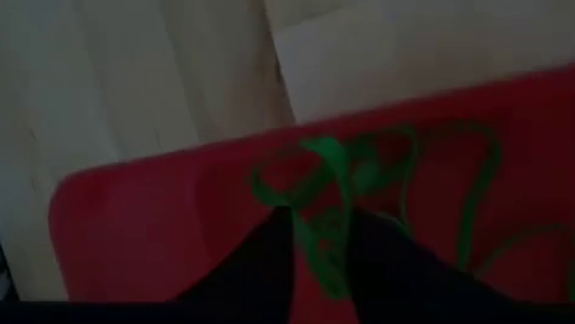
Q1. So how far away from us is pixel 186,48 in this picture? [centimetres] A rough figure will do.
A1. 17 centimetres

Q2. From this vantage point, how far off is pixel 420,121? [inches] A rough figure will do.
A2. 6 inches

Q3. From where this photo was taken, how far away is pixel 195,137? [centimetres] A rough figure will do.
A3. 17 centimetres

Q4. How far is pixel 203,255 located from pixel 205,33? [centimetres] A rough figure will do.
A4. 10 centimetres

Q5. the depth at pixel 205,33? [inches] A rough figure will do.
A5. 6 inches

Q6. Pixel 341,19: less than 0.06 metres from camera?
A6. No

